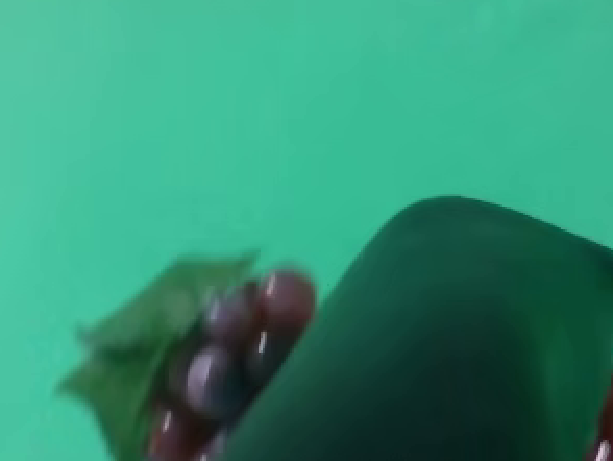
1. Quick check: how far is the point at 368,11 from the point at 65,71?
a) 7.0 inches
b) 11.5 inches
a)
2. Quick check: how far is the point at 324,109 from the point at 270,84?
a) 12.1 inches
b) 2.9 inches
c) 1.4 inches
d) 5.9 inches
c)
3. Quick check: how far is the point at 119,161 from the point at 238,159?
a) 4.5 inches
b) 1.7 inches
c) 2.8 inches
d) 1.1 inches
c)
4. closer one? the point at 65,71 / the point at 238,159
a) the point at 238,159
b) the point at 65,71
a)
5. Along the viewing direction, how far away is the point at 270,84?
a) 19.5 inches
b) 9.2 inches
a)
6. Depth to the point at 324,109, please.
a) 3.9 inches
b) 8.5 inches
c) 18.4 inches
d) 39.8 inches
c)
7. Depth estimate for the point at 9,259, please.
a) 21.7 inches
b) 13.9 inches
a)
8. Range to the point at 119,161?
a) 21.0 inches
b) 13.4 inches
a)
